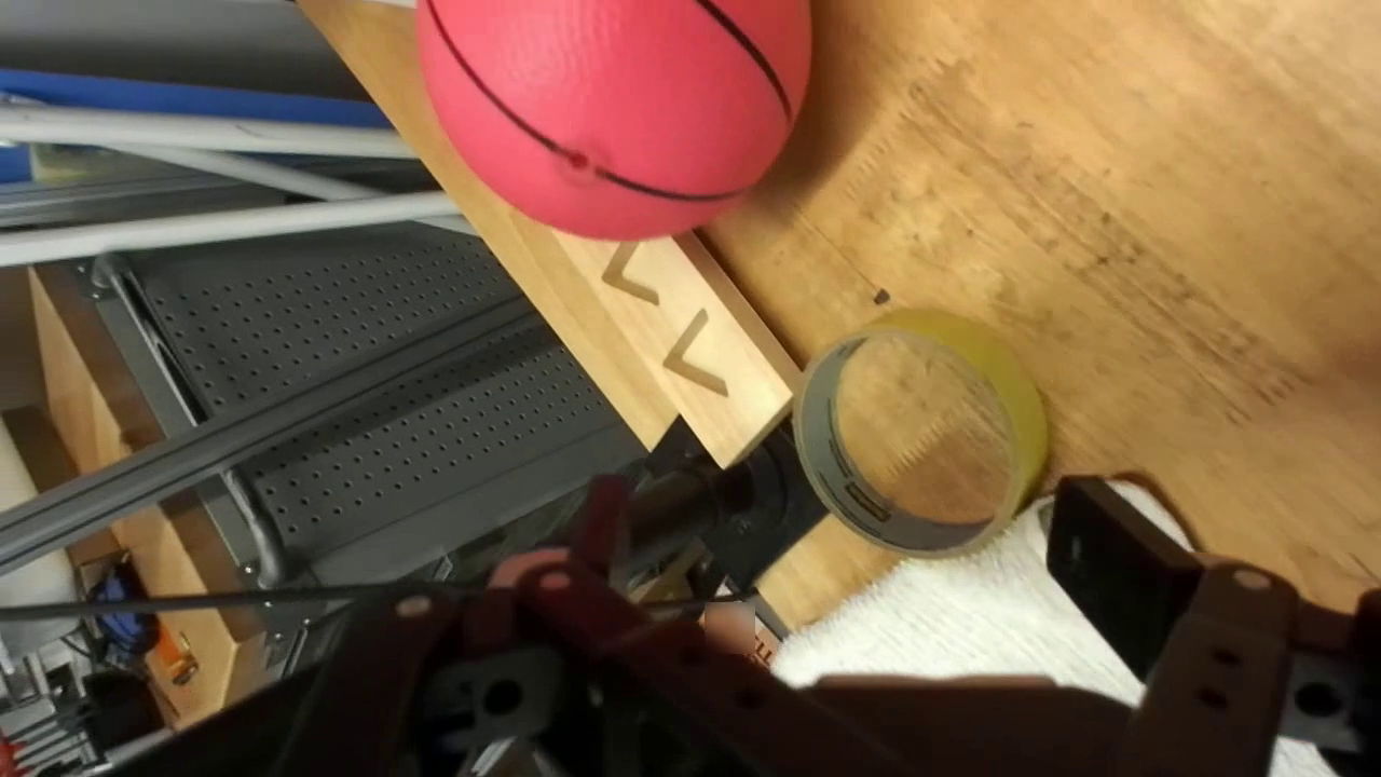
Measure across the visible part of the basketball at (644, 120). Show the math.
Actual span ≈ 10.2 cm
Endpoints: (438, 120), (795, 120)
Span in the image = 795 − 438 = 357 px
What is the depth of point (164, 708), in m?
1.210
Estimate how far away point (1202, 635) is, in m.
0.096
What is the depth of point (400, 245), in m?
1.145
